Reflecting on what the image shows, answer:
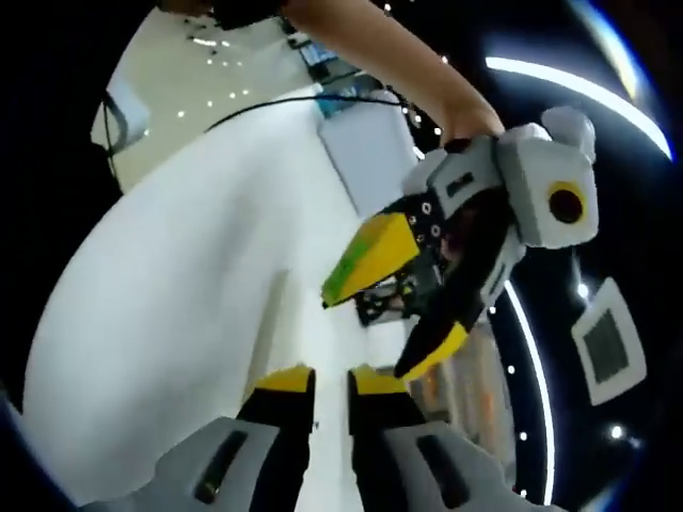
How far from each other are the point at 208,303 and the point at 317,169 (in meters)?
0.42

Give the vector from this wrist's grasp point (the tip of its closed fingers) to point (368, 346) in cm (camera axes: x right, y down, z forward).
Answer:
(5.7, 11.6, 31.7)

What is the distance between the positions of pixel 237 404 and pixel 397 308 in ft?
1.13

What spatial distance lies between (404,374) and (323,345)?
0.557ft

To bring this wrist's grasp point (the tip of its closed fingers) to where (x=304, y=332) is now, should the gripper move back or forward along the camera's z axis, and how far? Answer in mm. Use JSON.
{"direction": "forward", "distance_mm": 106}

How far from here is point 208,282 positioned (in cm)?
13.6

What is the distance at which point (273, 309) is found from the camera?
19.2 cm

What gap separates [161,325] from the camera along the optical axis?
0.304 ft

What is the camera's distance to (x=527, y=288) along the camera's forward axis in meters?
2.76

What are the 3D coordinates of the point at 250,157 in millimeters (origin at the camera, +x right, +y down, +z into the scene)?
(-96, -120, 223)

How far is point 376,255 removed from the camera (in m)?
0.09

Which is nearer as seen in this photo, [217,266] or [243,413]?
[243,413]

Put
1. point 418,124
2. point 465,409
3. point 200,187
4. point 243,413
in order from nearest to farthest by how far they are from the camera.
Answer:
point 243,413 → point 200,187 → point 465,409 → point 418,124

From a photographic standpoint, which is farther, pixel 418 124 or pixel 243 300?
pixel 418 124

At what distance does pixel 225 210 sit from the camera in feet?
0.56

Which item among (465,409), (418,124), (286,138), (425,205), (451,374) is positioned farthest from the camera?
(418,124)

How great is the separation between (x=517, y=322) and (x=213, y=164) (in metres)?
5.11

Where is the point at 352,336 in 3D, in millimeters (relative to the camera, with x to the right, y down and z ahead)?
(29, 124, 371)

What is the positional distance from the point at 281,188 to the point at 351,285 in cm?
23.2

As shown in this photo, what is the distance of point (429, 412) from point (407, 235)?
1.049 ft

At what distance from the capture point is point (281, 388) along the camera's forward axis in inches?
3.50

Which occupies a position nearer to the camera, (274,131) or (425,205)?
(425,205)

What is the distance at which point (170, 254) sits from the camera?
11.1 cm

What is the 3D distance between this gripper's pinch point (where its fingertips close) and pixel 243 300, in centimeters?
9.4

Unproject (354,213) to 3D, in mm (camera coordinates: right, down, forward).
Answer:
(63, -163, 730)

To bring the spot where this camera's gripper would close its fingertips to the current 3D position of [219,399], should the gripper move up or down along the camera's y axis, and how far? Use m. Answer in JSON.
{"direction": "down", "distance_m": 0.030}

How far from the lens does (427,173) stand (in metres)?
0.09
